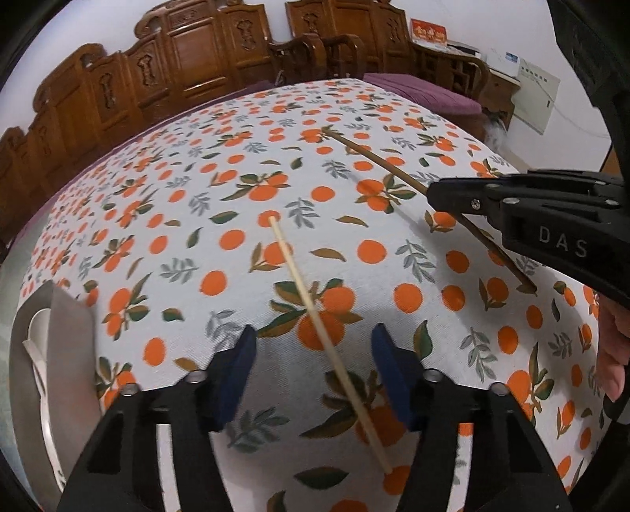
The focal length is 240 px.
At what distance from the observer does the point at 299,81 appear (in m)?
0.632

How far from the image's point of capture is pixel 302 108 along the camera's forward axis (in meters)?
0.345

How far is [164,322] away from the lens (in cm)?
14.7

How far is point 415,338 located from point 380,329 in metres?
0.039

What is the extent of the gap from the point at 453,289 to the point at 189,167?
318mm

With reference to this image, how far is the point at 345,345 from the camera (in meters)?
0.134

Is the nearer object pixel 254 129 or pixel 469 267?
pixel 469 267

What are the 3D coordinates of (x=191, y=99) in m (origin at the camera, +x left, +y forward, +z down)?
(0.558, 0.794, -0.761)

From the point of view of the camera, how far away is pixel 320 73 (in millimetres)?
502

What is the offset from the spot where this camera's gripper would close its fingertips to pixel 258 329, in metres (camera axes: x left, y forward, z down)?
(0.034, 0.012, 0.003)

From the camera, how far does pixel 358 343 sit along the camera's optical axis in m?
0.134

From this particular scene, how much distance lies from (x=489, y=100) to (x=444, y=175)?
1120 mm

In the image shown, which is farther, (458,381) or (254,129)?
(254,129)

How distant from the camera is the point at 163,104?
74.9cm

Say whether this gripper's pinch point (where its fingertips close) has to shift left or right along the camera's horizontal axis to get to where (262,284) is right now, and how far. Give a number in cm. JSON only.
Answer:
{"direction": "left", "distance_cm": 3.5}

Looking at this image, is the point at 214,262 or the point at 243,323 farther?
the point at 214,262

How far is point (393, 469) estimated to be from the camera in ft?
0.298

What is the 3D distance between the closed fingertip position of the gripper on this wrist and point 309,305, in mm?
21

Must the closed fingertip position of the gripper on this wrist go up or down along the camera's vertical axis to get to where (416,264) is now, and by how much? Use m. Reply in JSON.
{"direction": "up", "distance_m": 0.037}

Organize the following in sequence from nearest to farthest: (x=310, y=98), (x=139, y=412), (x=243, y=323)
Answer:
(x=139, y=412) < (x=243, y=323) < (x=310, y=98)

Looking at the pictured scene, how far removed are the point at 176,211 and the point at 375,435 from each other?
0.252 m

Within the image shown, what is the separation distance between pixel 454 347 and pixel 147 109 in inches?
51.22

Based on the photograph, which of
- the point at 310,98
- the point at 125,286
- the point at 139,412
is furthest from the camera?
the point at 310,98

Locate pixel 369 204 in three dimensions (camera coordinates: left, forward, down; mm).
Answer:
(-46, 197, -53)

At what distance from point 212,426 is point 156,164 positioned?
0.373 m

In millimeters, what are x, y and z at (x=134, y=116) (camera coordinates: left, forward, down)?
(833, 718, -700)

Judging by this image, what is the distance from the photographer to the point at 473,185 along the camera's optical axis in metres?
0.100
